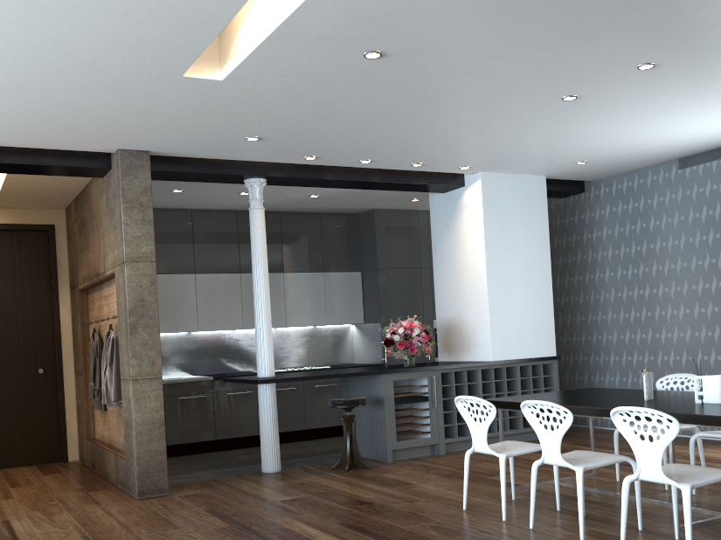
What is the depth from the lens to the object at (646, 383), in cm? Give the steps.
Edge pixels: (645, 366), (650, 400)
Real size parallel to the image plane ≈ 23.6 cm
Size in pixels = √((650 − 645)² + (400 − 366)²) = 34 px
Focal length ≈ 780 px
Distance from the camera = focal length × real size ÷ size in pixels = 780 × 23.6 ÷ 34 = 541.4 cm
